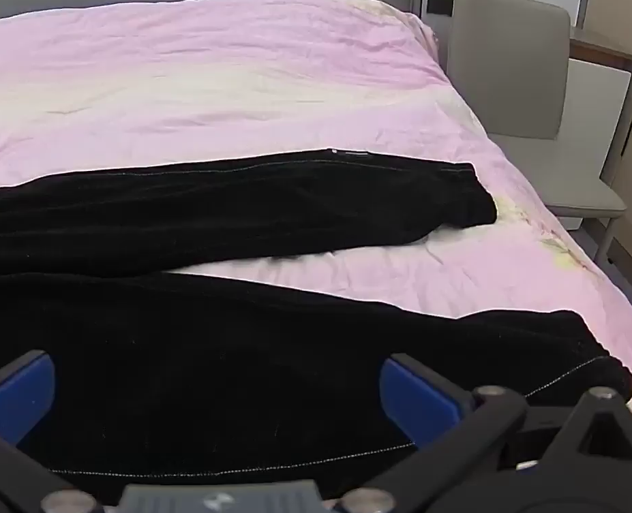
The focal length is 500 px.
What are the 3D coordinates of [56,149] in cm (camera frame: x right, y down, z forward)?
(-40.9, -17.1, 72.8)

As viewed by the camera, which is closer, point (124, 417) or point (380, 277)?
point (124, 417)

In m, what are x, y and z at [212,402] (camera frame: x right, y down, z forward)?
(-0.086, 0.126, 0.422)

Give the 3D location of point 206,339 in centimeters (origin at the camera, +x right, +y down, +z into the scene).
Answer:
(-10.1, 7.9, 47.0)

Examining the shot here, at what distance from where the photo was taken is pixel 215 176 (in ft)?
2.202

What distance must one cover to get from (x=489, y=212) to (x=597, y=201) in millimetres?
687

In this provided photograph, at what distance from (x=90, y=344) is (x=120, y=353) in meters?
0.032

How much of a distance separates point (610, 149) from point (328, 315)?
1716 mm

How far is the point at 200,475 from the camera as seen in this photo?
37.1 cm

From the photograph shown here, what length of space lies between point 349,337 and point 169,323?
0.572ft

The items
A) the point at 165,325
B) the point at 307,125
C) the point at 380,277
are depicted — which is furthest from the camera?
the point at 307,125

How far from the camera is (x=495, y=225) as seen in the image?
705mm

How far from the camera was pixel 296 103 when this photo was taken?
91.0 centimetres

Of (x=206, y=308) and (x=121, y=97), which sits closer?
(x=206, y=308)

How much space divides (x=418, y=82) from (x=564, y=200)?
1.526 ft

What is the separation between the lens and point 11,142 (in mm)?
743

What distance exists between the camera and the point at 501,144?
1.371 meters

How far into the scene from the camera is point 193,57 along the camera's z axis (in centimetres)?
98.7

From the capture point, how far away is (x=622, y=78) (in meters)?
1.496

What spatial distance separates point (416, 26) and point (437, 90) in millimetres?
376

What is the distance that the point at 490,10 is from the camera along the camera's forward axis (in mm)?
1220

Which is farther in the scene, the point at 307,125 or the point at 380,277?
the point at 307,125

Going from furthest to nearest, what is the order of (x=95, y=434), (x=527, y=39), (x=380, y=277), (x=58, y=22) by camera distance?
(x=527, y=39) → (x=58, y=22) → (x=380, y=277) → (x=95, y=434)
